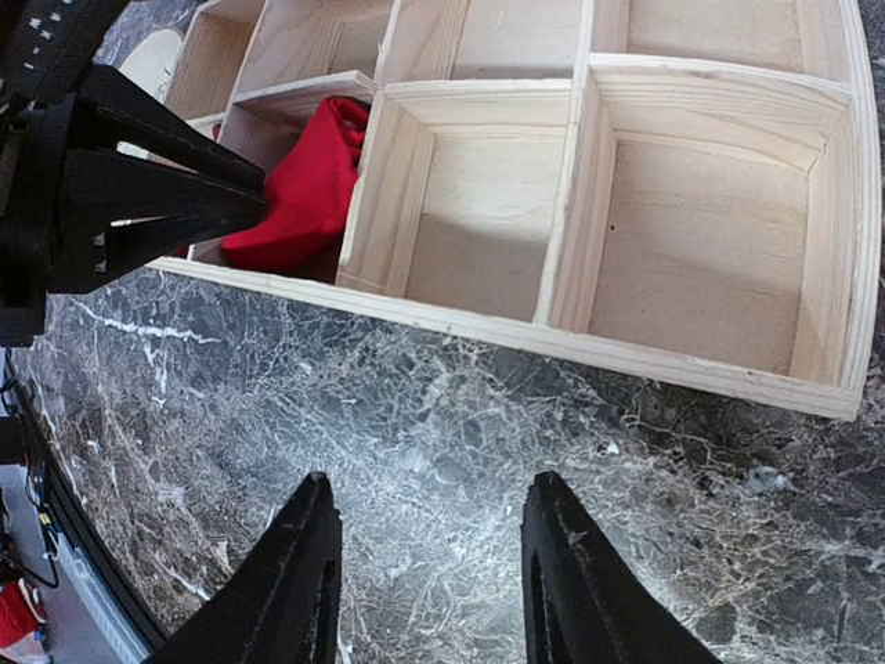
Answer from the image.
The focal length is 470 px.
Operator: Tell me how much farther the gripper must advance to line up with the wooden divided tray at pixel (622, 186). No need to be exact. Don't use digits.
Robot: ten centimetres
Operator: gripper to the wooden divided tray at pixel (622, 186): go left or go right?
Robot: right
